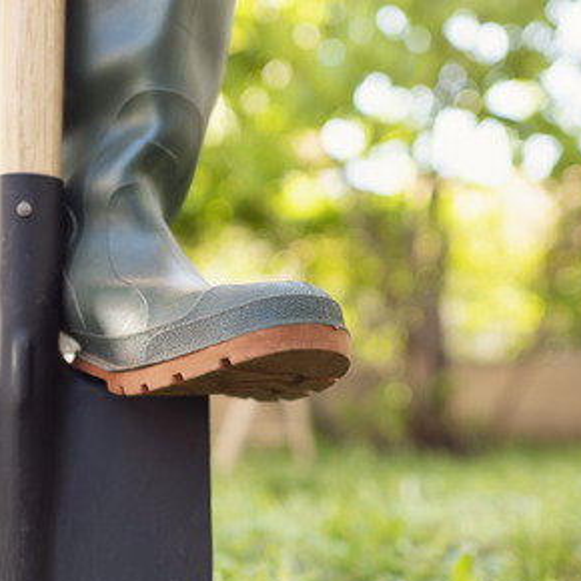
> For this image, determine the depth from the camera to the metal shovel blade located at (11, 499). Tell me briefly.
Somewhere near 81.2 centimeters.
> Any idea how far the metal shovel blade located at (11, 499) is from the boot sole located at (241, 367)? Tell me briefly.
About 18.0 centimeters, straight-line.
